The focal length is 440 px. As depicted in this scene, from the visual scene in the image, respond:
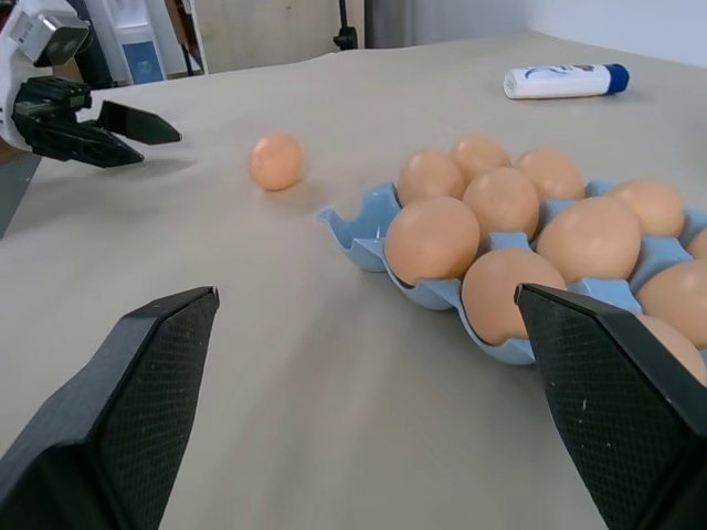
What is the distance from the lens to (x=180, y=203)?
33.4cm

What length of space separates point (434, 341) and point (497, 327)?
0.133ft

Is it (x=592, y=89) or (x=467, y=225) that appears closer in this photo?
(x=467, y=225)

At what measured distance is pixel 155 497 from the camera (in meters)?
0.07

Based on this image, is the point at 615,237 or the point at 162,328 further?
the point at 615,237

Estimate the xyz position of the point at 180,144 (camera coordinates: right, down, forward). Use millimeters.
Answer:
(-165, -118, 436)

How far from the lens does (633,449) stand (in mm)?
63

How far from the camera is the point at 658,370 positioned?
0.06 metres

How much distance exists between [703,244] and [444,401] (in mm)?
136

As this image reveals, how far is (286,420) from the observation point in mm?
173

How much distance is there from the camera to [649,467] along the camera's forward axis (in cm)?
6.0

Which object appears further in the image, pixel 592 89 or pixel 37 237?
pixel 592 89

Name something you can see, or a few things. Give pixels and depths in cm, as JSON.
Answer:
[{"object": "carton", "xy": [360, 225], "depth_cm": 25.9}, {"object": "loose egg", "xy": [275, 161], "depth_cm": 32.3}]

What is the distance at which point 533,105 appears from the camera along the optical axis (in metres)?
0.48

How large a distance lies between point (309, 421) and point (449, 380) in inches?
2.40

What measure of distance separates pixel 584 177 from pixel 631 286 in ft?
0.56

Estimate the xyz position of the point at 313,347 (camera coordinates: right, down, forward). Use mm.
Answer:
(-15, 40, 206)

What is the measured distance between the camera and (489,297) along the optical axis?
0.17 m
